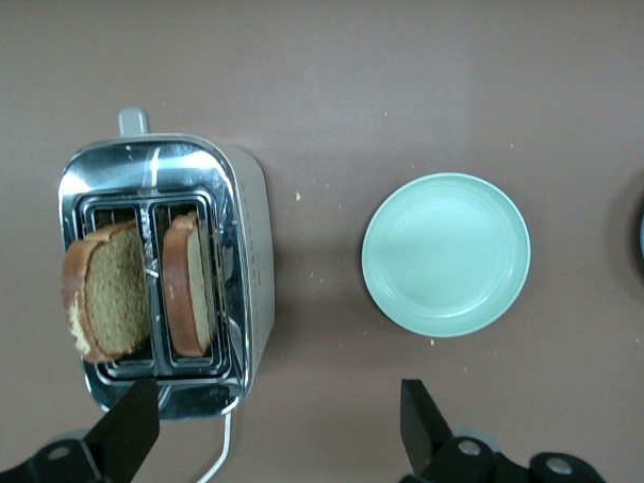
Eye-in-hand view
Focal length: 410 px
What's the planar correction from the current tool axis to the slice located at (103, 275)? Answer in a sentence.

Move the gripper 147mm to the left and 16mm up.

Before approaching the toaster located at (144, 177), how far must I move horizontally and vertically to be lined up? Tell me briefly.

Just 120mm to the left and 91mm up.

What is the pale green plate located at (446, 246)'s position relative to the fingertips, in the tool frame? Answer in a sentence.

Move the gripper 181mm to the right, 15mm up and 345mm forward.

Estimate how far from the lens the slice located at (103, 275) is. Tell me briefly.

Depth: 317mm.

